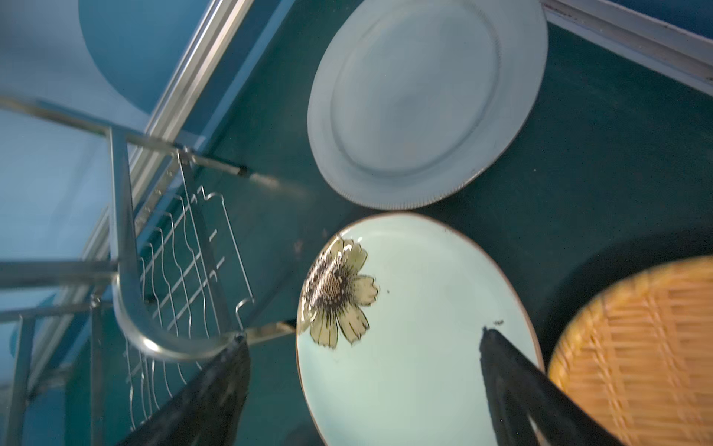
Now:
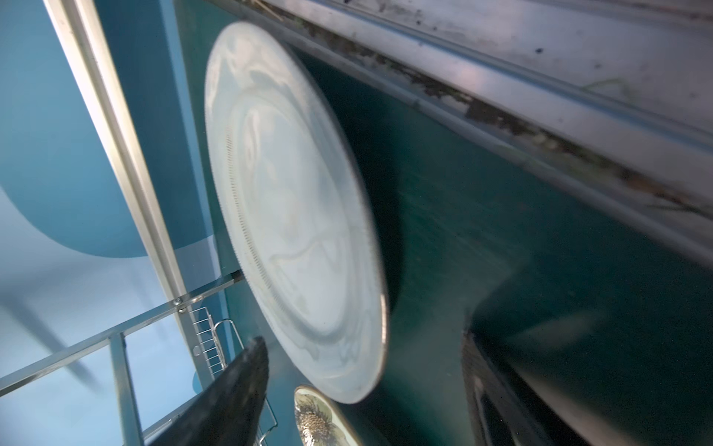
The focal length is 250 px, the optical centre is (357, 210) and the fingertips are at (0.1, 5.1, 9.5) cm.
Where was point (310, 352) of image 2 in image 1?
[370, 182]
